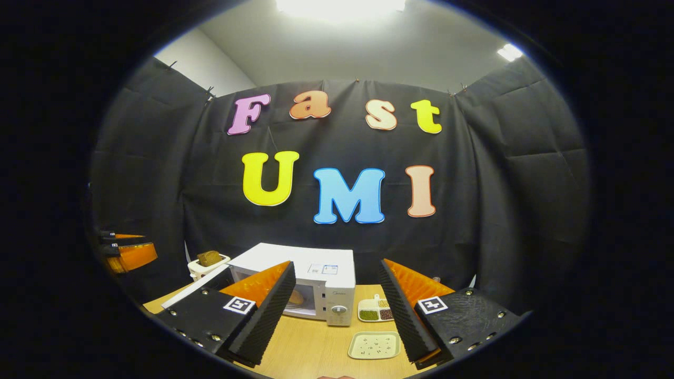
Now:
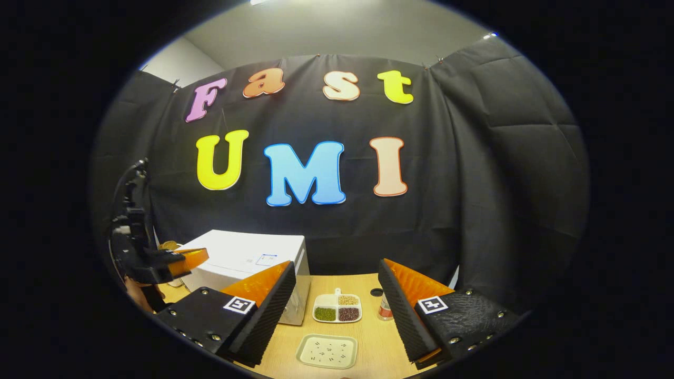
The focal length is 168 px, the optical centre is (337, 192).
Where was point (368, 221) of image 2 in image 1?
[403, 238]
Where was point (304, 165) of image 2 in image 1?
[350, 189]
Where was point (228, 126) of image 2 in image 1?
[277, 145]
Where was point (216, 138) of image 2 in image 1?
[264, 156]
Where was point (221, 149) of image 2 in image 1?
[270, 168]
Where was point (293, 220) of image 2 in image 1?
[338, 236]
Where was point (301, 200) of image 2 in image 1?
[346, 219]
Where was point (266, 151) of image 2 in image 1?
[316, 174]
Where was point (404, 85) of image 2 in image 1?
[434, 115]
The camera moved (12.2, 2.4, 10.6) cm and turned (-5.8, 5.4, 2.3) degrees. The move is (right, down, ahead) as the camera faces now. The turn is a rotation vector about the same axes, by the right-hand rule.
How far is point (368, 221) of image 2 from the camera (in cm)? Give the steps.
Match in image 1: (403, 238)
Lens distortion: too large to triangulate
Depth ≈ 68.5 cm
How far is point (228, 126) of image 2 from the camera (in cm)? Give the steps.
Match in image 1: (277, 145)
Lens distortion: too large to triangulate
Depth ≈ 61.5 cm
